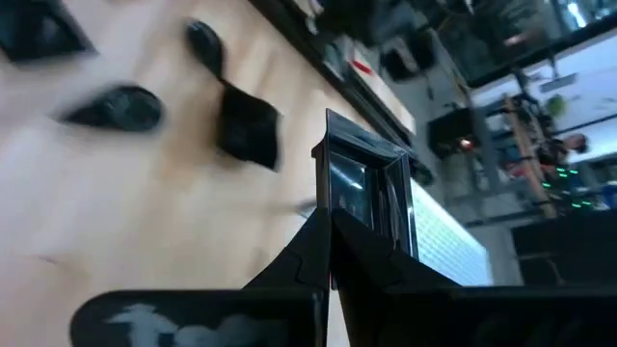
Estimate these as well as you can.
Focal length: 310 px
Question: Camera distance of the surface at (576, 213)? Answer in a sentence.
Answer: From the lens, the surface at (576, 213) is about 3.5 m away.

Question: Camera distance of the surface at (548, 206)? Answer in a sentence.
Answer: From the lens, the surface at (548, 206) is about 2.7 m away.

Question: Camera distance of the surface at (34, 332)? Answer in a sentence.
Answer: From the lens, the surface at (34, 332) is about 0.2 m away.

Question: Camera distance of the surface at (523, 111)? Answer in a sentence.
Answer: From the lens, the surface at (523, 111) is about 3.2 m away.

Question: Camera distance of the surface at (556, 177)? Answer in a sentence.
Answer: From the lens, the surface at (556, 177) is about 2.8 m away.

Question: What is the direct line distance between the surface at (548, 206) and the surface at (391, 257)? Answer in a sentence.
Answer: Going straight from the surface at (548, 206) to the surface at (391, 257) covers 3.3 m.

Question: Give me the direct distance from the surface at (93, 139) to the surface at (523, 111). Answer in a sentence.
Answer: A string stretched from the surface at (93, 139) to the surface at (523, 111) would measure 3.8 m.

